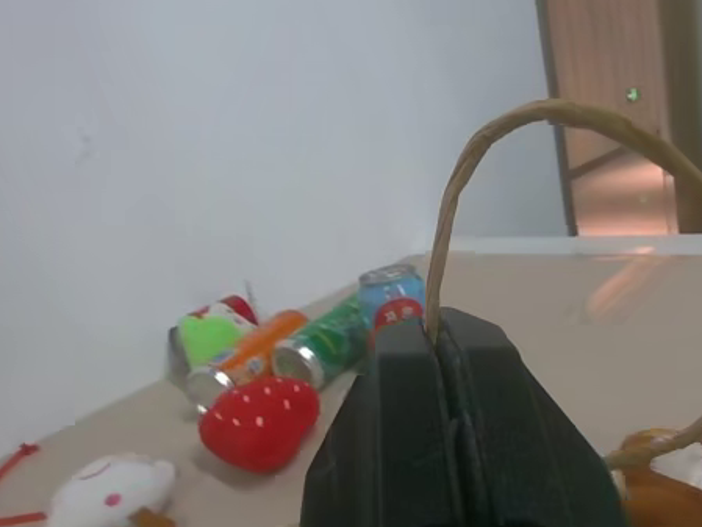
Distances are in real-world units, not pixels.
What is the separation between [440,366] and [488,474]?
0.019m

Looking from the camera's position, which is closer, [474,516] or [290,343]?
[474,516]

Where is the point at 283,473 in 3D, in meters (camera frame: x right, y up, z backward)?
(-0.049, -0.153, -0.447)

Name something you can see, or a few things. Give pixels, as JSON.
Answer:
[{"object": "tan cord handle", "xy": [610, 224]}]

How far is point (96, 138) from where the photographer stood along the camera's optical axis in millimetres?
669

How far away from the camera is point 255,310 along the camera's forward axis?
793 mm

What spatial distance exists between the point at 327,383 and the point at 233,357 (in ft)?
0.292

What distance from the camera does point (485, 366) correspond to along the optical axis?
72 mm

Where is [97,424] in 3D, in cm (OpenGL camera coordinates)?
(-25.6, -16.3, -62.6)

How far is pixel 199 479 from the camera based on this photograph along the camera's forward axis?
0.467m

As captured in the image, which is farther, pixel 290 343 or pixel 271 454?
pixel 290 343

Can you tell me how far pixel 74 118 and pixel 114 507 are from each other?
42.1 centimetres

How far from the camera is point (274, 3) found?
0.822 metres

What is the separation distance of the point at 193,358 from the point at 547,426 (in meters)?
0.593

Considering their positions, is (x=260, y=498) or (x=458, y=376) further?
(x=260, y=498)

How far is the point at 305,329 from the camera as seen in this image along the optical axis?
0.587m

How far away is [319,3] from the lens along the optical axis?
2.835 feet

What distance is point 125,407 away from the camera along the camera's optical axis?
655 mm
